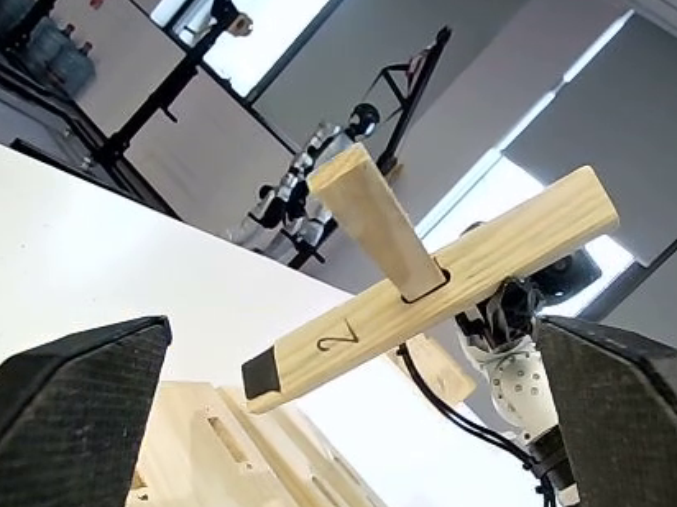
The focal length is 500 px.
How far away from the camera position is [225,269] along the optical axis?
0.698 metres

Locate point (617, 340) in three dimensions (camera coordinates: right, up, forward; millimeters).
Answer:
(42, -13, 72)

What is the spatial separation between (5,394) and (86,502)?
0.020 m

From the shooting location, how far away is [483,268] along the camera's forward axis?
28.3 centimetres

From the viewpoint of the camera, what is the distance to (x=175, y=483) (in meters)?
0.244

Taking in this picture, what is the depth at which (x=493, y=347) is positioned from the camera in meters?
0.358

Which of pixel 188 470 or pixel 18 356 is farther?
pixel 188 470

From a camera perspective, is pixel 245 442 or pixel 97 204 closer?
pixel 245 442

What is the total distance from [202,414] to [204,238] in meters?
0.462

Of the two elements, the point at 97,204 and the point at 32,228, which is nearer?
the point at 32,228

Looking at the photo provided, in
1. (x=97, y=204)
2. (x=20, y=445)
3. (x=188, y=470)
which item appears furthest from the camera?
(x=97, y=204)

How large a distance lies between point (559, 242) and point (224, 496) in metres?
0.226

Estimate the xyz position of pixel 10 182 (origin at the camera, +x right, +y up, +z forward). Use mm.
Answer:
(-279, 59, 445)

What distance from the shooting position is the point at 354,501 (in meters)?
0.361

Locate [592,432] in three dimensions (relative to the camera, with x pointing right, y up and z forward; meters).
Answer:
(0.040, -0.028, 0.074)

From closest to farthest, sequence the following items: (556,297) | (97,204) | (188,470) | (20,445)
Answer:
(20,445), (188,470), (556,297), (97,204)

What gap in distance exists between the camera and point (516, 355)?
371 mm

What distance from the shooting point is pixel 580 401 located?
7.9 cm

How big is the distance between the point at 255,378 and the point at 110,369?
0.842 ft

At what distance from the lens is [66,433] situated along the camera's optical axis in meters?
0.066

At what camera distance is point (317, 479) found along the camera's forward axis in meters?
0.346

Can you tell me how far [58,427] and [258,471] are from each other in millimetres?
265

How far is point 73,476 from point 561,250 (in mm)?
256
